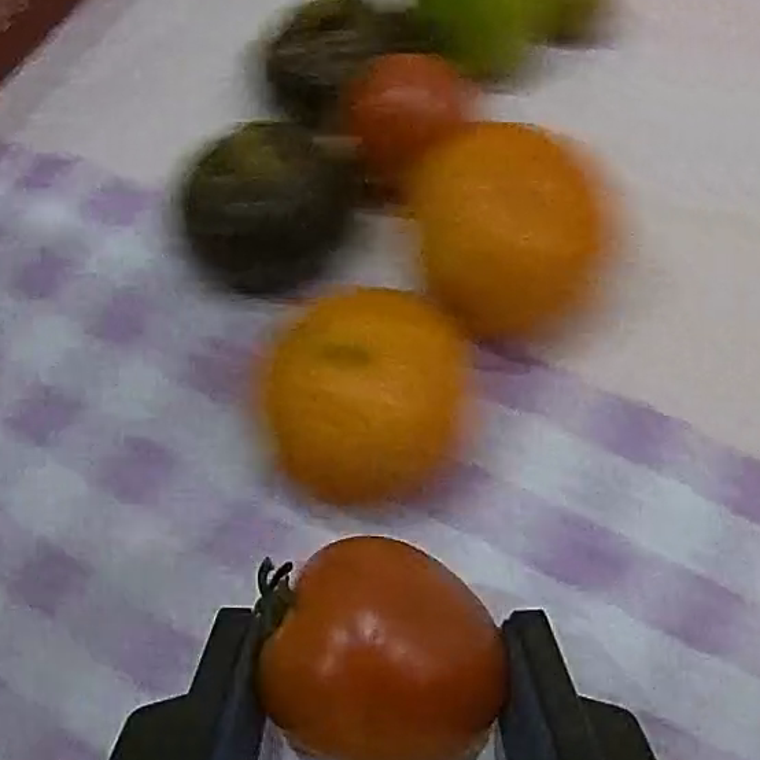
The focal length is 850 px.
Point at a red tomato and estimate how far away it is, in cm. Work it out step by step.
Position in the image: (380, 671)
Endpoints: (283, 613), (497, 715)
Size in pixels = sqrt((497 - 283)^2 + (715 - 613)^2) = 237 px
True size: about 3.0 cm
Distance = focal length * true size / size in pixels = 850 * 3.0 / 237 = 10.8 cm
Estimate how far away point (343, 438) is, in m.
0.13
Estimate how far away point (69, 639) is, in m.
0.14
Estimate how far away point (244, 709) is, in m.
0.10
